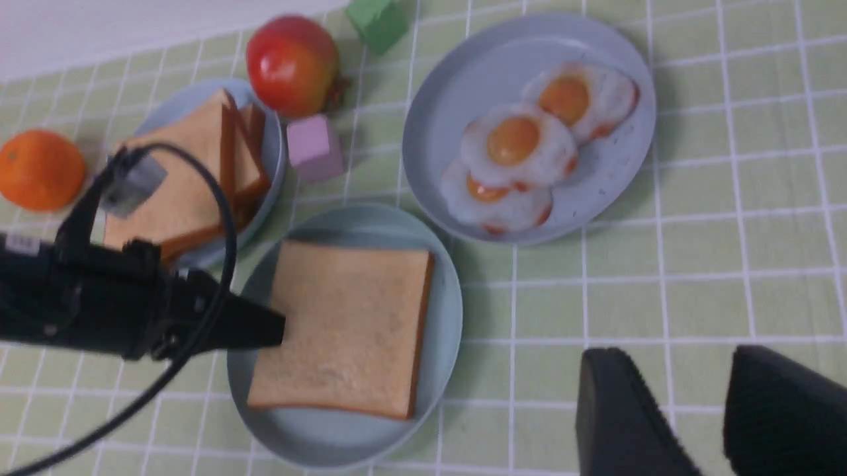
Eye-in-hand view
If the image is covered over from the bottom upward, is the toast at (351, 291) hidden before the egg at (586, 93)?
yes
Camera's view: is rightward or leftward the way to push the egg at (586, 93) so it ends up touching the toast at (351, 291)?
leftward
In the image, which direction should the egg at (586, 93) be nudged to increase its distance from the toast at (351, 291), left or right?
right
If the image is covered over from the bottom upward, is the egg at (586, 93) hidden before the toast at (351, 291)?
no
